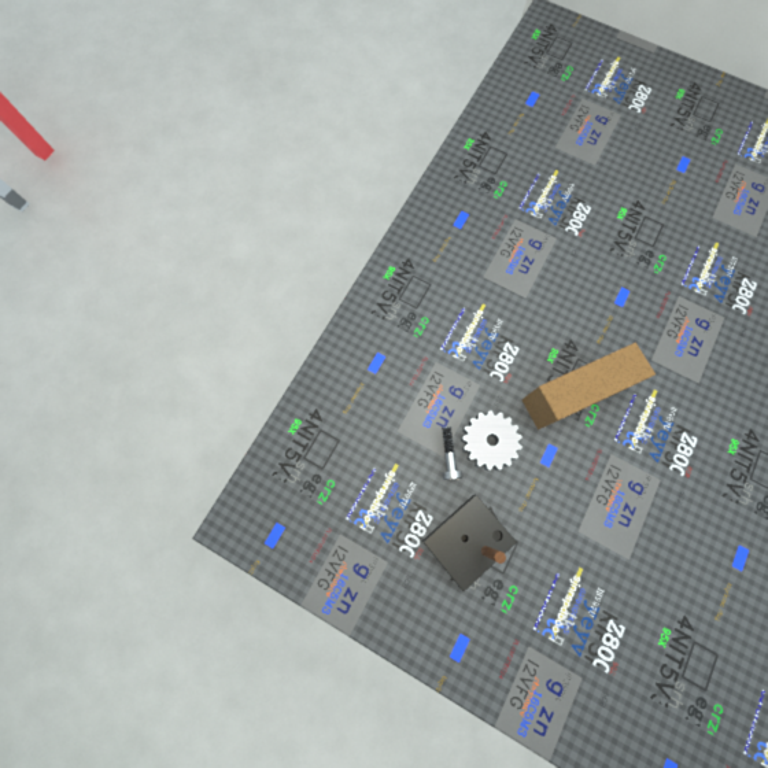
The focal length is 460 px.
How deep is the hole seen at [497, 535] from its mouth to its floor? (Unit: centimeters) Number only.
0.7

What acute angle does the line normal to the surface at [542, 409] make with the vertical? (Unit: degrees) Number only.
90

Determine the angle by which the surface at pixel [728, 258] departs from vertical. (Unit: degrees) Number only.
90

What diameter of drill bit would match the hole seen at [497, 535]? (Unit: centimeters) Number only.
0.9

